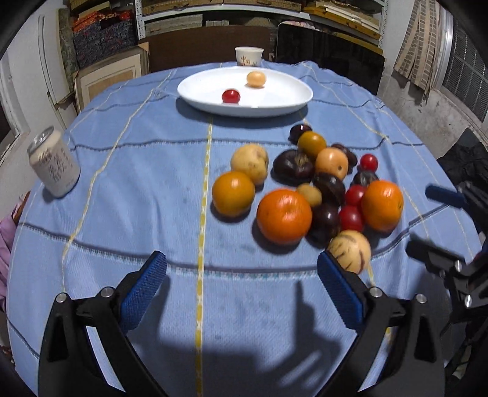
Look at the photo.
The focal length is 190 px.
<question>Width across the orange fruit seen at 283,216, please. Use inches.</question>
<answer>1.8 in.</answer>
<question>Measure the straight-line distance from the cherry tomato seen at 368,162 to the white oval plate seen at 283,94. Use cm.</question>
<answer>23.4 cm.</answer>
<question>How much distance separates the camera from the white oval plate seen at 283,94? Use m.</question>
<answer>0.342 m.</answer>
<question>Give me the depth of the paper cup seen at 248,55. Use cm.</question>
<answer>36.0 cm.</answer>
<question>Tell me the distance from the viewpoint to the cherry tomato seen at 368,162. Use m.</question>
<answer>0.206 m.</answer>
